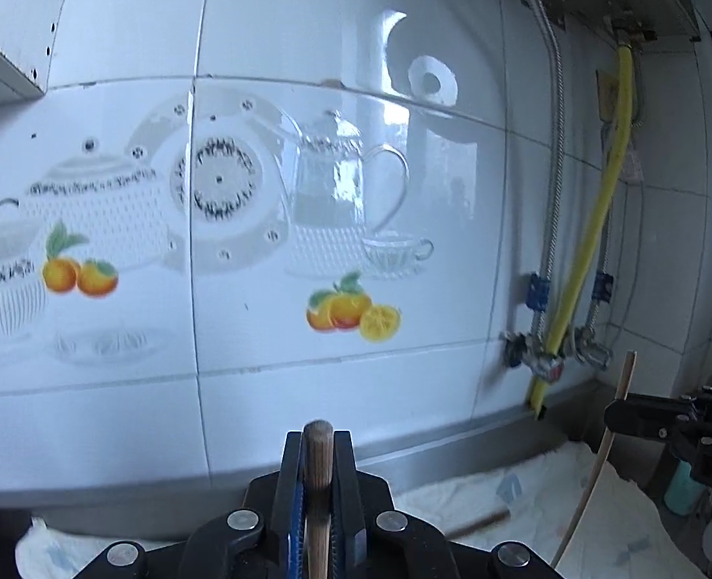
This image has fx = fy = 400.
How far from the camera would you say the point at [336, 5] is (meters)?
0.301m.
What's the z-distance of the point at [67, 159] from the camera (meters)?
0.233m.
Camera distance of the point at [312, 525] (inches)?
3.9in.
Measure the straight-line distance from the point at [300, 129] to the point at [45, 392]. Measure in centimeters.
31.6cm.
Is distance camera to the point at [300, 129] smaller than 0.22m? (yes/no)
No.
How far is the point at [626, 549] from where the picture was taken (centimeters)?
34.7cm.
